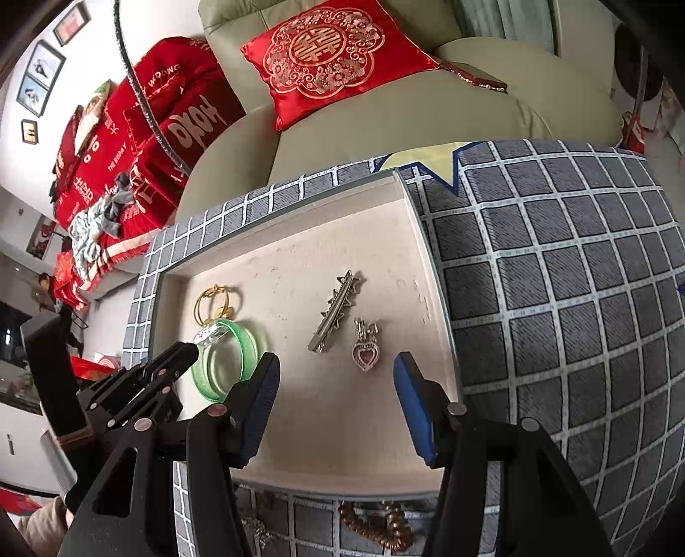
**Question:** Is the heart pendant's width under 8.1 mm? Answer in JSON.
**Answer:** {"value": false}

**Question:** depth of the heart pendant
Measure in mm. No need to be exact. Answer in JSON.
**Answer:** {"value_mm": 172}

